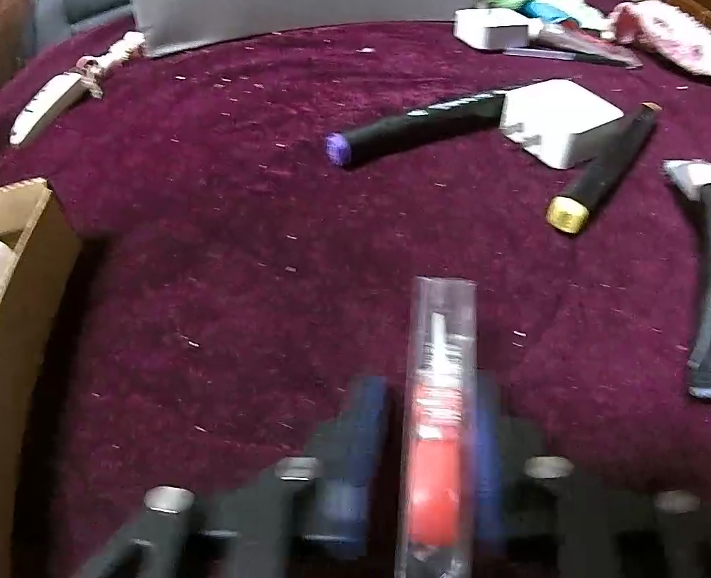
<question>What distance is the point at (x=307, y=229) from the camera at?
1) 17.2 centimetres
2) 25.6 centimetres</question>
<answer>1)</answer>
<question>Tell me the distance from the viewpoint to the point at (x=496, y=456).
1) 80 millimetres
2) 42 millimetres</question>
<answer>1)</answer>
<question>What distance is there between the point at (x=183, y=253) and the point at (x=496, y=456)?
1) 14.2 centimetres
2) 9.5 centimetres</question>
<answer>1)</answer>
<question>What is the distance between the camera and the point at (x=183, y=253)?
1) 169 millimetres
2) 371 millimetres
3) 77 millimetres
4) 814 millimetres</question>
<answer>1)</answer>
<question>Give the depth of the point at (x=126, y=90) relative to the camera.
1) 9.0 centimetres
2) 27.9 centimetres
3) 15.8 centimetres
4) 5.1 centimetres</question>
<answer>2)</answer>
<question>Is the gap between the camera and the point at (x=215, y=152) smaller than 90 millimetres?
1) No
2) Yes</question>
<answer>1)</answer>
